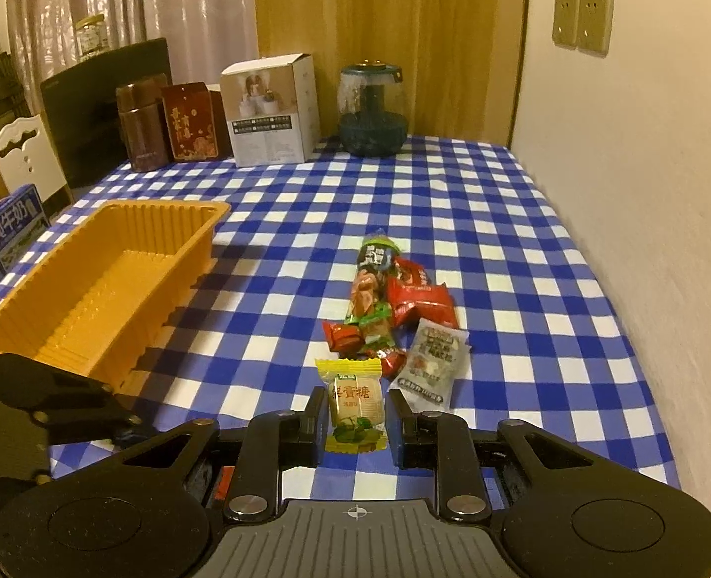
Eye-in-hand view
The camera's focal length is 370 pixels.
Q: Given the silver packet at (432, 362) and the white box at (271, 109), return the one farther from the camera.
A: white box
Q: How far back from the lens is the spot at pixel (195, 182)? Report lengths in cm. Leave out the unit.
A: 58.7
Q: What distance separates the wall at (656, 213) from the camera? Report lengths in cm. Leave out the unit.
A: 25.7
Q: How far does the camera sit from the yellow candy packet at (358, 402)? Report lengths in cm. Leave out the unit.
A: 13.5
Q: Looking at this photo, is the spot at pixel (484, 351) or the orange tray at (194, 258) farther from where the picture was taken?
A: orange tray at (194, 258)
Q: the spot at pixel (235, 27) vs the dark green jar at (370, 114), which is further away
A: spot at pixel (235, 27)
